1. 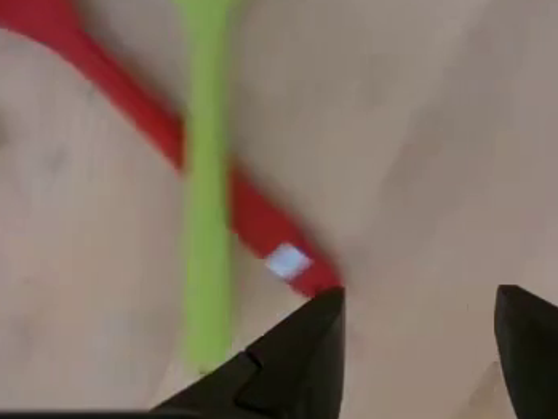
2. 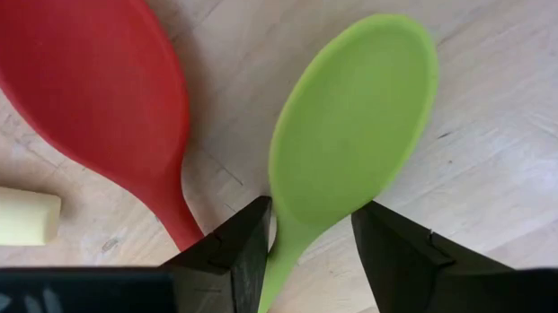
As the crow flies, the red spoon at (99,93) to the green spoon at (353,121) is 3.0 inches.
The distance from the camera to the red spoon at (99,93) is 3.5 inches.
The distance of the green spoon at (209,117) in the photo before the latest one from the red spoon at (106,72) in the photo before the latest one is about 1.4 inches.
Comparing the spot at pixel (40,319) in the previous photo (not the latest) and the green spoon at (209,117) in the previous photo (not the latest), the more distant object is the spot at pixel (40,319) in the previous photo (not the latest).
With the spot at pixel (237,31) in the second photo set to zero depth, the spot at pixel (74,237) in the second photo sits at 1.2 inches.
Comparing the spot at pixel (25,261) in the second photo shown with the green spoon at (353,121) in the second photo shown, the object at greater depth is the spot at pixel (25,261) in the second photo shown.
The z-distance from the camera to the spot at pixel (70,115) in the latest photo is 3.5 inches.
